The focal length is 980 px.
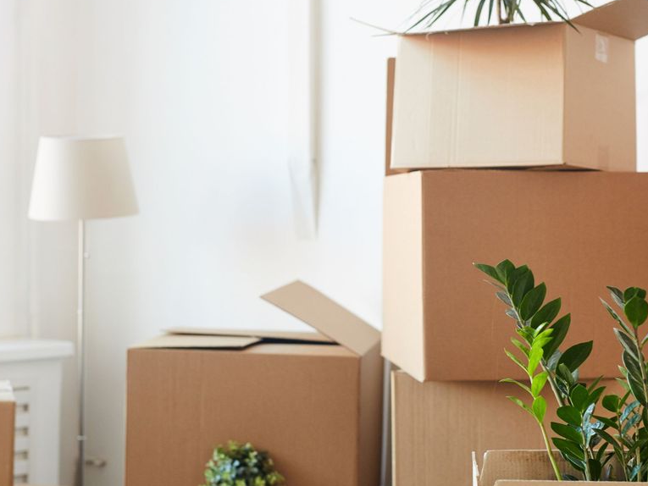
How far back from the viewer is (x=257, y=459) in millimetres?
1998

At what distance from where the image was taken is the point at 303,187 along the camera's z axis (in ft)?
8.52

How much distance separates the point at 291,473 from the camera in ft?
6.68

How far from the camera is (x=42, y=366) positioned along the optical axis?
9.72 ft

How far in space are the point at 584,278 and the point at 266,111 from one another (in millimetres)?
1416

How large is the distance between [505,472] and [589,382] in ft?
1.81

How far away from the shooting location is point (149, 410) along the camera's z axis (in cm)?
208

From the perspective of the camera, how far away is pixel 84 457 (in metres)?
3.17

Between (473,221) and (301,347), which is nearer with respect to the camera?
(473,221)

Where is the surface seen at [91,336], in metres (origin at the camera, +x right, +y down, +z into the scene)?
(-0.77, 0.31, 3.24)

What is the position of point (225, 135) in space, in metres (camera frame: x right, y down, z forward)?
(-0.28, -0.31, 2.83)

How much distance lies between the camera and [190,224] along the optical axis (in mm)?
2952

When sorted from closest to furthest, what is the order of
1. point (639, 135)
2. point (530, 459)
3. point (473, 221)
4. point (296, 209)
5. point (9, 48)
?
point (530, 459), point (473, 221), point (639, 135), point (296, 209), point (9, 48)

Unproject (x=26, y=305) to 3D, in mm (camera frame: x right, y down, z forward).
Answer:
(-947, 199, 3148)

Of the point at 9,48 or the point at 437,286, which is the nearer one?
the point at 437,286

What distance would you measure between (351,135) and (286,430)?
826 mm

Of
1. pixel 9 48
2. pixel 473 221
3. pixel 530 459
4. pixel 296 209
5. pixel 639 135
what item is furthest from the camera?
pixel 9 48

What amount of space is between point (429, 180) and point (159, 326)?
1.71 m

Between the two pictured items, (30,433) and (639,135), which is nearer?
(639,135)

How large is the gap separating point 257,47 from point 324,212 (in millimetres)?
523

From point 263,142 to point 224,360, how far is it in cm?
86

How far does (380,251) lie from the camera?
2444mm

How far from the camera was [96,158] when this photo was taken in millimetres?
2680
